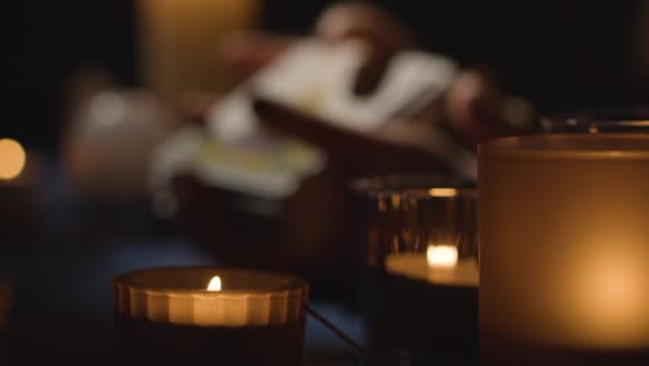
Q: Please tell me whether the gold candle holder rim at (203, 291) or the lit candle at (436, 266) is farther from the camera. Answer in JSON.
A: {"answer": "lit candle"}
Q: Can you measure the lit candle at (436, 266) to the gold candle holder rim at (203, 291) in cm? Answer in JSON.
A: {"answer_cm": 17.0}
Q: How much distance separates the camera from the point at (447, 298) in cm? Answer in JSON.
A: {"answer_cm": 76.4}
Q: Depth of the point at (448, 237) from the viewer in cm? Answer in JSON.
A: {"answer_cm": 77.6}
Q: What's the distance from my viewpoint to the point at (526, 194) in cm? Answer in JSON.
A: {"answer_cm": 64.9}
Q: How far does the point at (526, 194) sit from the point at (526, 273) in cm? Answer in JSON.
A: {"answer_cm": 3.2}
Q: How far is the point at (447, 298) from the point at (448, 237) in cm? Answer in JSON.
A: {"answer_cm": 3.0}
Q: i need the depth for the point at (526, 273)
In cm, please. Answer in JSON.
A: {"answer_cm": 65.5}
